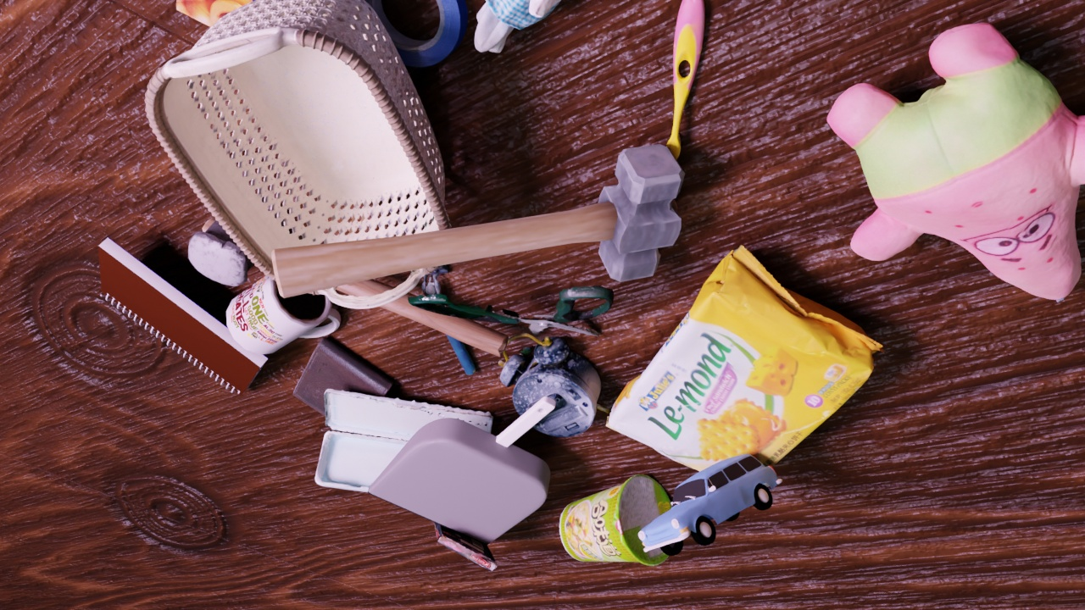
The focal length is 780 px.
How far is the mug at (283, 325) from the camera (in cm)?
86.0
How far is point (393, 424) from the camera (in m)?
0.88
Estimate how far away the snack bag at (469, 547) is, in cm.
97.0
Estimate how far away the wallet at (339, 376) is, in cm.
93.8
